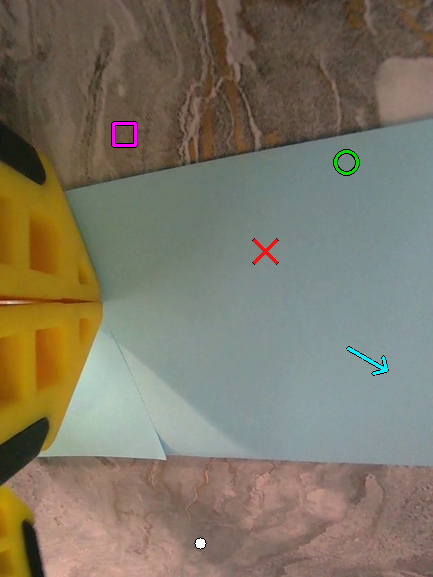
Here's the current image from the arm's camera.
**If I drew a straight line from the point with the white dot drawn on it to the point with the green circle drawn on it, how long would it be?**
194 mm

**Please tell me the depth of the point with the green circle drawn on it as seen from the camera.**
64 mm

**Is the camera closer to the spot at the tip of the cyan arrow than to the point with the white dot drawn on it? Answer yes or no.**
Yes

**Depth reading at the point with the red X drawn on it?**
77 mm

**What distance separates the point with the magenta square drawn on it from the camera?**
68 mm

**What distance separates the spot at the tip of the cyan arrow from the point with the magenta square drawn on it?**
83 mm

